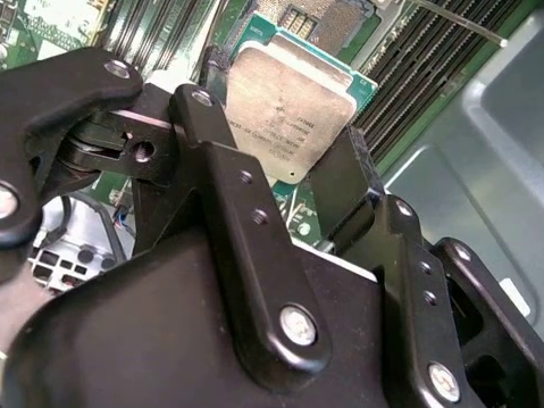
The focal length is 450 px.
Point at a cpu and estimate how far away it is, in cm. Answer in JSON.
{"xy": [291, 108], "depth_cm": 14.7}
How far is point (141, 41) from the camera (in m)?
0.21
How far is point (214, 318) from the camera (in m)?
0.07
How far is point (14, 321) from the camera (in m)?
0.06
